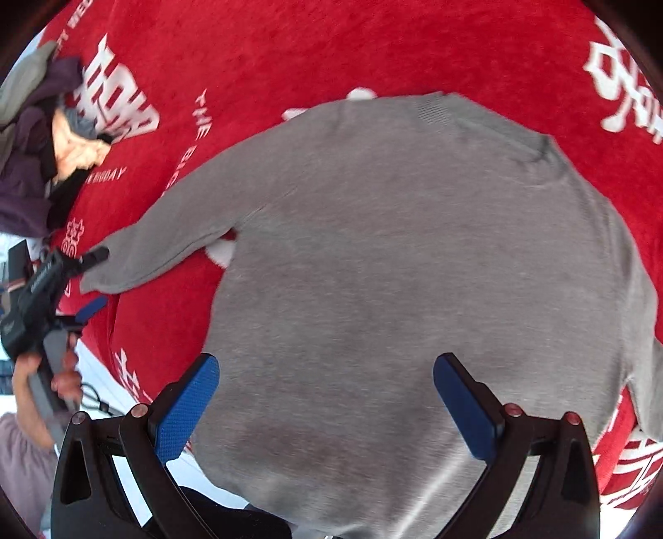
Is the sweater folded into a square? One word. No
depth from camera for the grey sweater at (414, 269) 17.3cm.
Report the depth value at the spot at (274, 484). 15.1cm.
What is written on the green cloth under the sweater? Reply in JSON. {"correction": "The cloth under the sweater is red, not green", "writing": "White characters and some white English lettering"}
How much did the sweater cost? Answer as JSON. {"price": null, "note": "Can't tell the price from the photo"}
